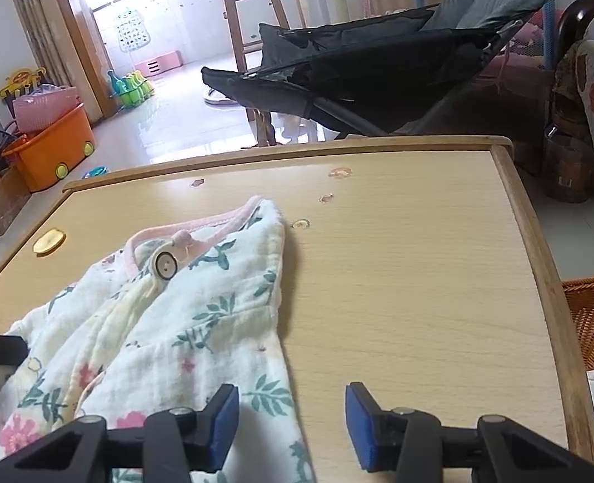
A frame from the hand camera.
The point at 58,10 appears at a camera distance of 225.6 centimeters.
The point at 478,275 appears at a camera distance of 21.9 centimeters.
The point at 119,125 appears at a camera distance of 262.1 centimeters.
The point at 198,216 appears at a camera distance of 33.5 centimeters.
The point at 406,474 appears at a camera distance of 6.1 centimeters.
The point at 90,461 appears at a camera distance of 6.0 centimeters.
